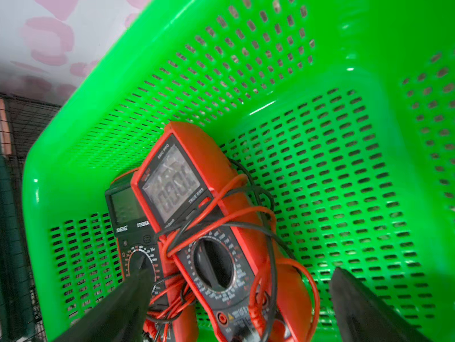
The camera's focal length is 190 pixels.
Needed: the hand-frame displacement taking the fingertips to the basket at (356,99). Right: 0.084m, up: 0.070m and forward: 0.084m.
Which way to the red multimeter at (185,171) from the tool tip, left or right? Left.
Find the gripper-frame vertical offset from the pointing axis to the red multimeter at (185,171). Up: 0.022m.
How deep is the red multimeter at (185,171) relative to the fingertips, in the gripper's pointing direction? 0.068m.
